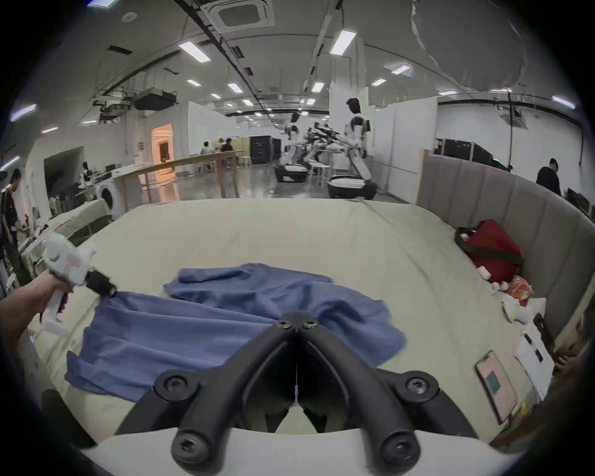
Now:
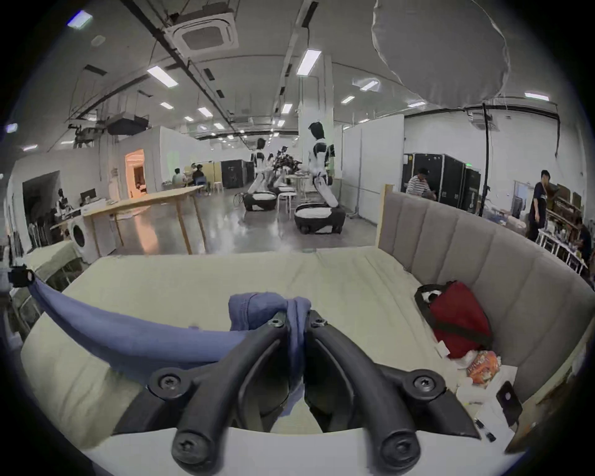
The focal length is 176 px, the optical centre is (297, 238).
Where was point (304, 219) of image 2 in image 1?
[339, 188]
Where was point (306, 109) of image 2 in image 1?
[338, 88]
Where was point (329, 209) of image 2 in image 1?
[362, 181]
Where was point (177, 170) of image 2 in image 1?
[205, 143]
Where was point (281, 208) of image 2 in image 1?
[312, 180]
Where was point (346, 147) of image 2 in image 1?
[378, 126]
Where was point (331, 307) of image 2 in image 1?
[387, 233]
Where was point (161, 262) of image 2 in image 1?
[210, 203]
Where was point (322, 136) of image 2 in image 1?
[358, 111]
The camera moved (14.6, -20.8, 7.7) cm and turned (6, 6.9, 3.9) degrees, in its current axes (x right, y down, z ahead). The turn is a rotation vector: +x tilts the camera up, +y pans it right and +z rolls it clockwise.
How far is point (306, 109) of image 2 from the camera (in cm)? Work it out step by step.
Same point in image 1: (338, 88)
Lens distortion: too large to triangulate
Estimated depth ≈ 468.9 cm
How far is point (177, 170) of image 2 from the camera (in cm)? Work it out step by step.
Same point in image 1: (205, 143)
Lens distortion: too large to triangulate
Estimated depth ≈ 492.5 cm
